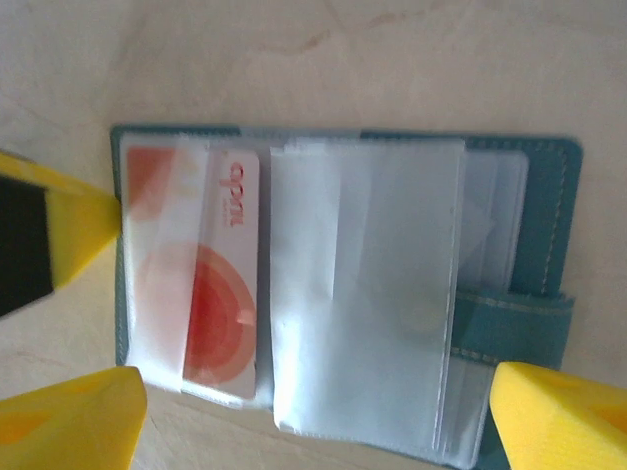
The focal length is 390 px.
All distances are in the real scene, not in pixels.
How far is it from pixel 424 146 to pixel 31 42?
169mm

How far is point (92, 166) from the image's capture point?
0.162 m

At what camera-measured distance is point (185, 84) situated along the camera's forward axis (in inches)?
5.53

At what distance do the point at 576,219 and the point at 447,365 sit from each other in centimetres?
5.3

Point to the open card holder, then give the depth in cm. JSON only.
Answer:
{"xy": [540, 226], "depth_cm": 10.8}

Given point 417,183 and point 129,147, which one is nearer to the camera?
point 417,183

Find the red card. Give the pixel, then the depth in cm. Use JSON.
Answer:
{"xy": [230, 326], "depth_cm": 13.4}

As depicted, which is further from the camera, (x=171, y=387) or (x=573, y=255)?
(x=171, y=387)

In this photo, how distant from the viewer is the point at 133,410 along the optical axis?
3.48 inches

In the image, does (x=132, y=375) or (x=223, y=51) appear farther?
(x=223, y=51)

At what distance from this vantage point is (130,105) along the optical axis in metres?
0.150

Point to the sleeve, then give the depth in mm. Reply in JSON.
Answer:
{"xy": [166, 256], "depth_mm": 139}

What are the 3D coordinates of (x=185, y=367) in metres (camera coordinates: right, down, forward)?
(-0.048, 0.049, 0.145)

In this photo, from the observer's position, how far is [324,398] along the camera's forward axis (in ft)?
0.402

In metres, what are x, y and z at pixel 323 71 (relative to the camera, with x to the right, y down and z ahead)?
(0.003, -0.051, 0.123)

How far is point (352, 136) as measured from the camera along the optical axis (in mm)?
123

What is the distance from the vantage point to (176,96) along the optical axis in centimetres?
14.2

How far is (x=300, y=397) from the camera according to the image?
125 millimetres

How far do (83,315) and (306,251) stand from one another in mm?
126

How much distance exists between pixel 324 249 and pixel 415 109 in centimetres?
4.9
